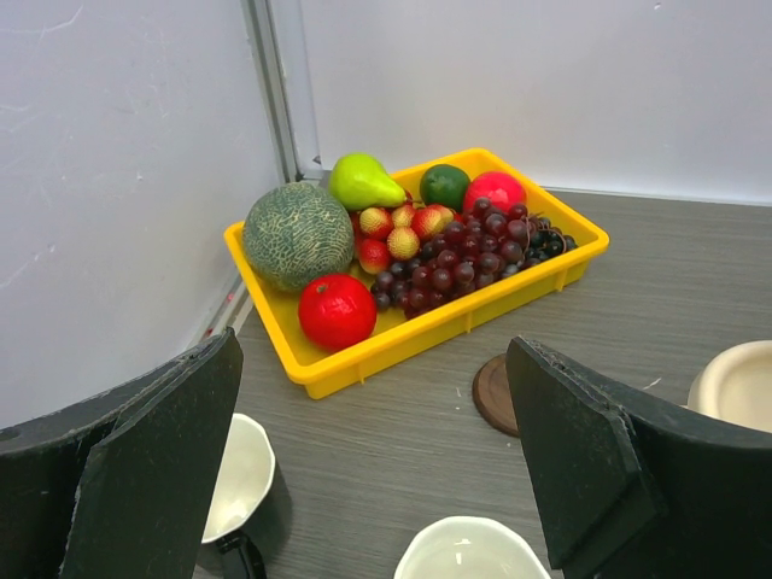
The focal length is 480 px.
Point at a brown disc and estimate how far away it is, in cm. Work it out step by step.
Position in the image: (495, 395)
Endpoints: (487, 362), (497, 429)
Apparent span = √((497 - 487)² + (429 - 362)²) = 68 px
Physical span ≈ 6.5 cm
Depth = focal length × physical span / apparent span = 480 × 6.5 / 68 = 45.9 cm
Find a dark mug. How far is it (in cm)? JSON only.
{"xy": [235, 483], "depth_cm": 34.8}
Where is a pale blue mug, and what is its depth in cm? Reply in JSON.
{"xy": [471, 553], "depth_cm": 26.1}
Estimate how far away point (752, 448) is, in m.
0.055
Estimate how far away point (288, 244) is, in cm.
46.6
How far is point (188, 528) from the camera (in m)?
0.108
